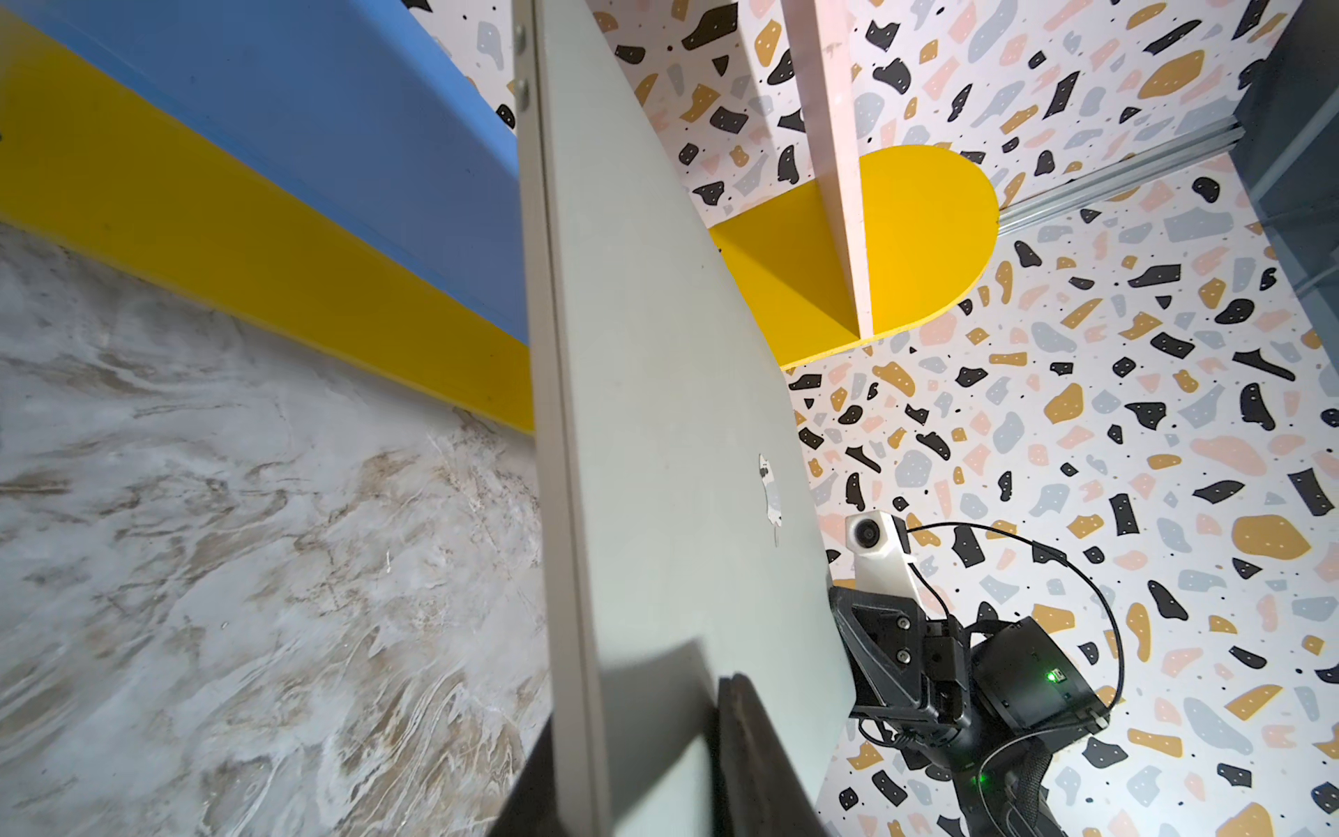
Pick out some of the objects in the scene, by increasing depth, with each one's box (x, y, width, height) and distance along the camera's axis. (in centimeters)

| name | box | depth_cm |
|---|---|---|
| pale pink wooden post | [781, 0, 93, 339] | 22.2 |
| yellow rounded board | [711, 146, 288, 221] | 45.6 |

